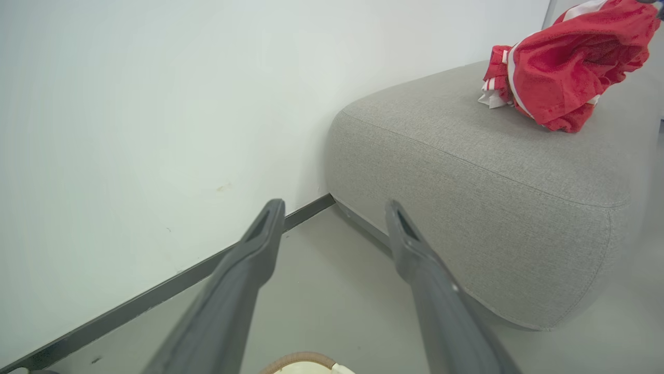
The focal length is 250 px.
Between the spot at x=138, y=30 and the spot at x=138, y=131, the nearer to the camera turns out to be the spot at x=138, y=30.
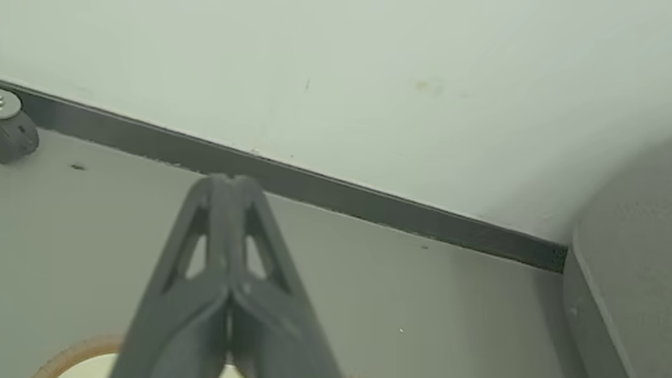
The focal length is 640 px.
Between the spot at x=500, y=286 and the spot at x=374, y=321, the nearer to the camera turns out to be the spot at x=374, y=321.
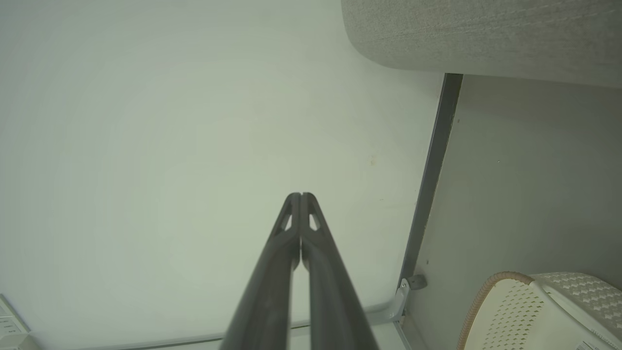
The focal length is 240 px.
Between the spot at x=215, y=298 and the spot at x=377, y=58, the nearer to the camera turns out to be the spot at x=377, y=58.
